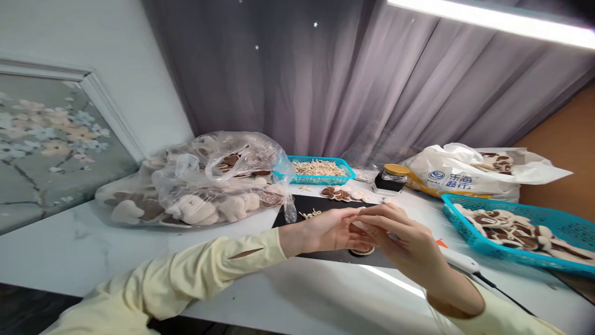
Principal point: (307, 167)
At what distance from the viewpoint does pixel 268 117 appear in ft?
1.96

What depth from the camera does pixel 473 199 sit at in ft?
1.41

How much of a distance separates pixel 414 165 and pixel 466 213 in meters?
0.22

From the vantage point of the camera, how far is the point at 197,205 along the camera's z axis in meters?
0.32

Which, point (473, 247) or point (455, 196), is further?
point (455, 196)

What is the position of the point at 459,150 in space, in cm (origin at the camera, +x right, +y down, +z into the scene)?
(39.6, -5.9, 38.6)

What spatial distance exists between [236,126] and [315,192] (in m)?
0.51

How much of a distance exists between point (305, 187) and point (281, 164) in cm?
12.9

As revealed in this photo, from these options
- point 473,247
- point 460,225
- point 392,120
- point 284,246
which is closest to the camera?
point 284,246

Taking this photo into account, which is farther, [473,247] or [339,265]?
[473,247]

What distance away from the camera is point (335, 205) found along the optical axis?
1.475 ft

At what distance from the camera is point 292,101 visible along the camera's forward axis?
1.755 ft

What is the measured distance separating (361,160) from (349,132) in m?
0.17

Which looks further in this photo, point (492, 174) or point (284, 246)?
point (492, 174)

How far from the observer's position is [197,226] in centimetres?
30.5

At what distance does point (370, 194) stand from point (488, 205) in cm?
32.5

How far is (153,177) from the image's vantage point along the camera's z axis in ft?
1.20

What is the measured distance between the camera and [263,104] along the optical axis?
0.58m

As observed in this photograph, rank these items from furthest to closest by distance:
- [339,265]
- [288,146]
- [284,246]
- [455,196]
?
1. [288,146]
2. [455,196]
3. [339,265]
4. [284,246]

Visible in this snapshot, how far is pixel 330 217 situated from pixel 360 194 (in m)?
0.28

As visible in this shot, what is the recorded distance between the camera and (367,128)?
56.7cm

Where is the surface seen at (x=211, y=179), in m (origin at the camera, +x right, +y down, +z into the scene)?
(-0.212, 0.034, 0.325)

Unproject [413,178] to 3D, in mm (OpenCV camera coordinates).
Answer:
(370, 48, 521)
